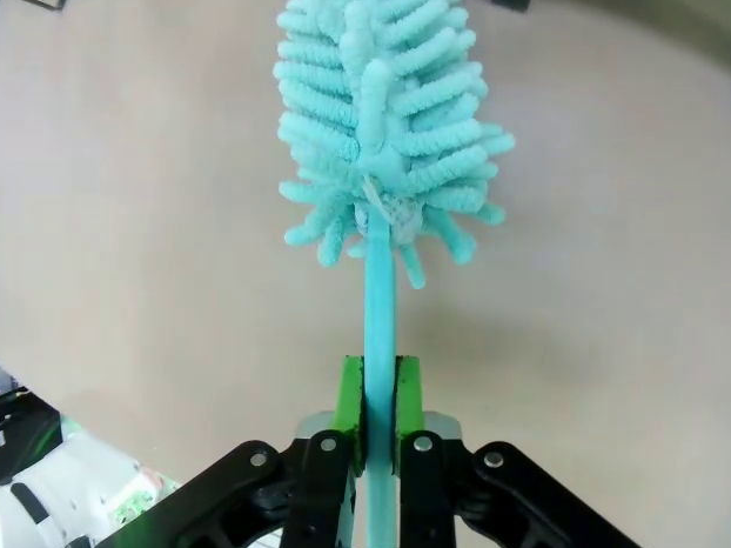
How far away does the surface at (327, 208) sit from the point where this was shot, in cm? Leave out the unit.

13.3

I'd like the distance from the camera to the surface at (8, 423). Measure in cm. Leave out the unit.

125.4

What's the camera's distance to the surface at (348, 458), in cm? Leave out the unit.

9.7

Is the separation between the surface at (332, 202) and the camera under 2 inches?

no

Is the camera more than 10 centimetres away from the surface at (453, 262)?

yes

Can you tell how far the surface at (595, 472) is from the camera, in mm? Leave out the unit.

234

